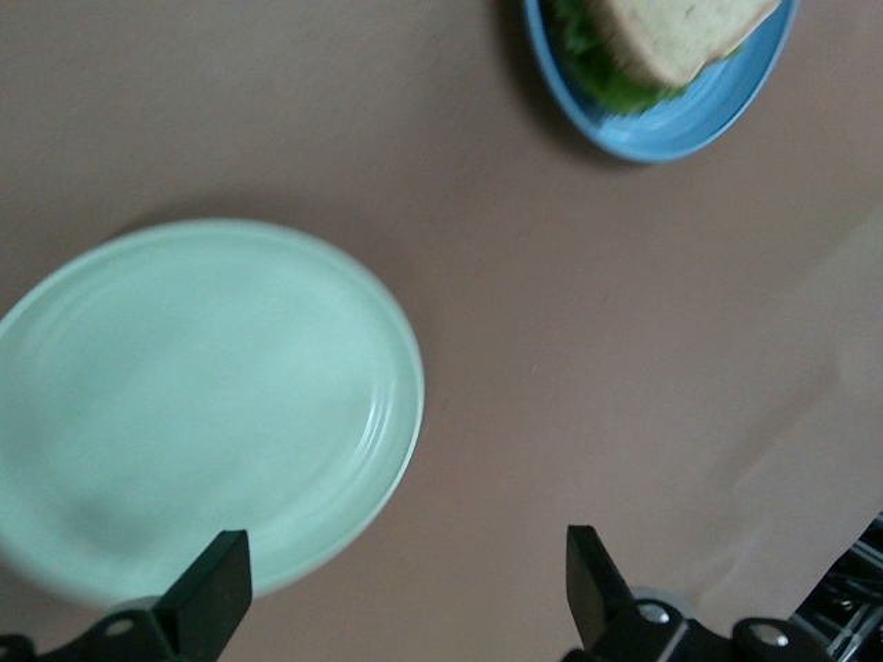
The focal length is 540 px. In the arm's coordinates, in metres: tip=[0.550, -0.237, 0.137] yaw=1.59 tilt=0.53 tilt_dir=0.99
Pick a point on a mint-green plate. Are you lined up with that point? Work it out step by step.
Mint-green plate: at (210, 375)
Where the gripper would land: (310, 371)
Error right in the image ≈ -0.048 m
Error up in the image ≈ 0.008 m
Image right, in the arm's axes = (cos(yaw), sin(yaw)) = (cos(1.59), sin(1.59)) = (-0.019, 1.000)
Image up, in the arm's axes = (-sin(yaw), cos(yaw)) = (-1.000, -0.019)
Move = error right × image right + error up × image up = -0.048 × (-0.019, 1.000) + 0.008 × (-1.000, -0.019) = (-0.007, -0.048) m
Goal = tip + move = (0.550, -0.237) + (-0.007, -0.048) = (0.543, -0.285) m
Length of the move = √((-0.007)² + (-0.048)²) = 0.049 m
Lined up (within 0.02 m)? 0.049 ≥ 0.02, so no
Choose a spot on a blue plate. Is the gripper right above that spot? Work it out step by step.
Blue plate: at (679, 127)
Where the gripper would land: (310, 371)
Error right in the image ≈ 0.239 m
Error up in the image ≈ 0.114 m
Image right, in the arm's axes = (cos(yaw), sin(yaw)) = (cos(1.59), sin(1.59)) = (-0.019, 1.000)
Image up, in the arm's axes = (-sin(yaw), cos(yaw)) = (-1.000, -0.019)
Move = error right × image right + error up × image up = 0.239 × (-0.019, 1.000) + 0.114 × (-1.000, -0.019) = (-0.119, 0.237) m
Goal = tip + move = (0.550, -0.237) + (-0.119, 0.237) = (0.431, 0.000) m
Length of the move = √((-0.119)² + 0.237²) = 0.265 m
Lined up (within 0.02 m)? 0.265 ≥ 0.02, so no
